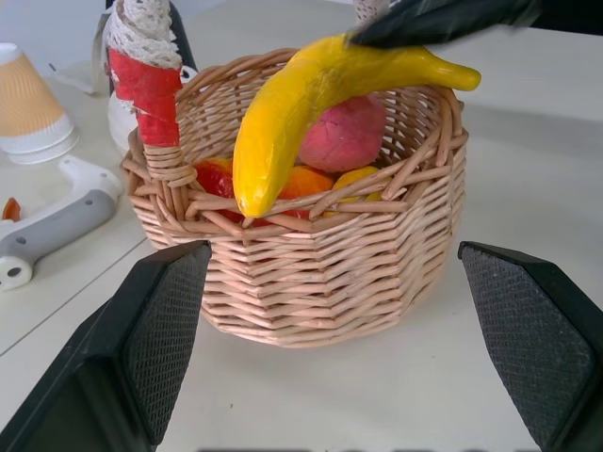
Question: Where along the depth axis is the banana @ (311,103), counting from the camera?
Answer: Roughly 159 mm

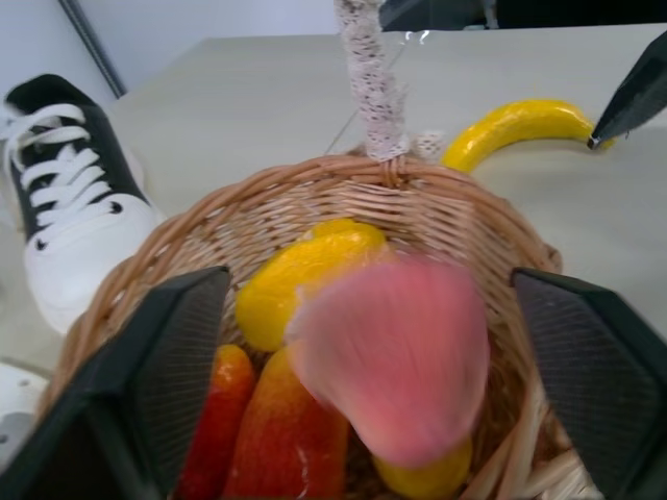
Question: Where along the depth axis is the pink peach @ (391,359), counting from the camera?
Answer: Roughly 128 mm

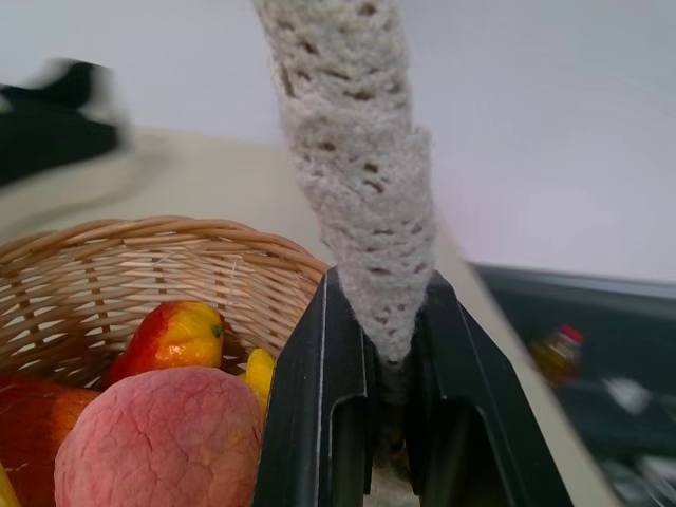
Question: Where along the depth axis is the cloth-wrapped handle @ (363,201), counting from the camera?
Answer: Roughly 57 mm

